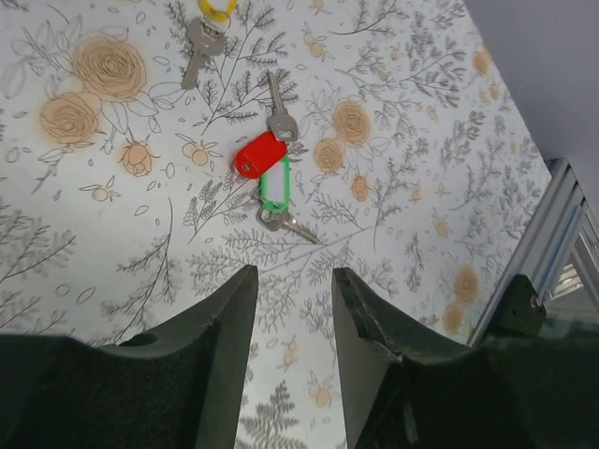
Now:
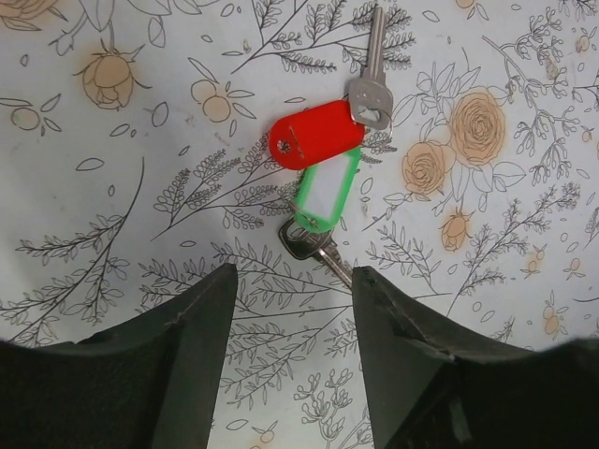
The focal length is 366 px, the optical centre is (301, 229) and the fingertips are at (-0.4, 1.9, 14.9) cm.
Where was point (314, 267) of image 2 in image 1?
[285, 233]
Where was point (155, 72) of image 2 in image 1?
[160, 147]
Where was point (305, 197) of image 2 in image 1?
[266, 193]
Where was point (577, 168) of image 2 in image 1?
[420, 128]
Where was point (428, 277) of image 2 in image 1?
[354, 220]
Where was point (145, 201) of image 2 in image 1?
[177, 222]
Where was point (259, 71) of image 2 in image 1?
[216, 129]
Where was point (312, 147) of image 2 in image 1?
[260, 163]
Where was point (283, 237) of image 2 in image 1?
[260, 220]
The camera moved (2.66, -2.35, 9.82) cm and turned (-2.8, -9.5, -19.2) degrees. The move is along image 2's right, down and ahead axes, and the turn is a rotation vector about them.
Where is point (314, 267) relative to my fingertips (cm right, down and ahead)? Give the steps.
In image 1: (285, 233)
Lens distortion: small
Corrected for the turn = (285, 233) rotated by (2.8, 9.5, 19.2) degrees = (347, 220)
Parallax in y = 220 - 267 = -47 px
Pixels from centre = 220 - 229 = -9 px
Depth = (focal length * move down - pixels from centre * move ahead) / parallax = (366 * (-2.35) - (-9) * 9.82) / (-47) = (-860.1 - (-88.38)) / (-47) = -771.72 / (-47) = 16.4 cm
Right of the camera = (x - centre x) * depth / focal length = (314 - 301) * 16.4 / 366 = 0.6 cm
Down from the camera = (y - centre y) * depth / focal length = (267 - 229) * 16.4 / 366 = 1.7 cm
From the fingertips = (right, down, depth) - fingertips = (0.6, 1.7, 16.4) - (-0.4, 1.9, 14.9) = (1.0, -0.2, 1.5) cm
Between the fingers? maybe
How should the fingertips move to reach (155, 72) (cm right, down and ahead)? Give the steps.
In image 1: (160, 147)
Lens distortion: small
Corrected for the turn = (160, 147) rotated by (2.8, 9.5, 19.2) degrees = (260, 101)
Parallax in x = 260 - 155 = 105 px
Pixels from centre = 260 - 301 = -41 px
Depth = (focal length * move right - pixels from centre * move ahead) / parallax = (366 * 2.66 - (-41) * 9.82) / 105 = (973.56 - (-402.62)) / 105 = 1376.18 / 105 = 13.1 cm
Right of the camera = (x - centre x) * depth / focal length = (155 - 301) * 13.1 / 366 = -5.2 cm
Down from the camera = (y - centre y) * depth / focal length = (72 - 229) * 13.1 / 366 = -5.6 cm
From the fingertips = (right, down, depth) - fingertips = (-5.2, -5.6, 13.1) - (-0.4, 1.9, 14.9) = (-4.8, -7.5, -1.8) cm
Between the fingers? no
